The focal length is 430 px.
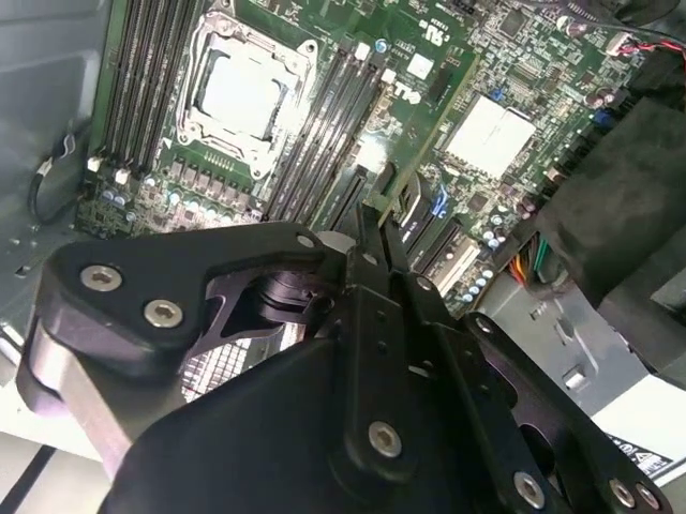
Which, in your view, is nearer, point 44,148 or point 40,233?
point 44,148

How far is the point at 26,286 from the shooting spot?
258 millimetres

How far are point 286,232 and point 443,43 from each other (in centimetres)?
20.7

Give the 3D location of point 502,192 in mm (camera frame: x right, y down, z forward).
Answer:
(117, -46, 309)

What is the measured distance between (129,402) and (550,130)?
0.980 feet

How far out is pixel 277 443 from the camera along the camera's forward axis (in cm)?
6.3

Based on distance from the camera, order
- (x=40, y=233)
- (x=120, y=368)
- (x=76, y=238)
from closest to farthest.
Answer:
(x=120, y=368) → (x=40, y=233) → (x=76, y=238)

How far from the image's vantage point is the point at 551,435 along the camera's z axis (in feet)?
0.31

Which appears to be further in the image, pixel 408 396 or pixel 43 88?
pixel 43 88

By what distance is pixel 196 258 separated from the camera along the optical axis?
0.285 feet

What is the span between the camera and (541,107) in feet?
0.91

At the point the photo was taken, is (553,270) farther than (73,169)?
No

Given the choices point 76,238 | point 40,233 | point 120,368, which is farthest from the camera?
point 76,238

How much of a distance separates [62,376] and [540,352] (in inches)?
10.72

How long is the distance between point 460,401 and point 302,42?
0.25 metres

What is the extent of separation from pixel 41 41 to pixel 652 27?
33.8 centimetres

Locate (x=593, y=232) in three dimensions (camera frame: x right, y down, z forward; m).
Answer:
(0.141, -0.012, 0.236)

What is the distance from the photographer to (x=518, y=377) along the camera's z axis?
104 mm

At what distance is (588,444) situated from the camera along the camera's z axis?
0.288ft

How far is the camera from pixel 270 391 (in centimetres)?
7.1

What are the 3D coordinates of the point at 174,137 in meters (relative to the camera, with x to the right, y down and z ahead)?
(-0.119, -0.083, 0.300)

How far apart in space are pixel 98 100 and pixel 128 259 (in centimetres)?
26.8

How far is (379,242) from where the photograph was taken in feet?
0.45
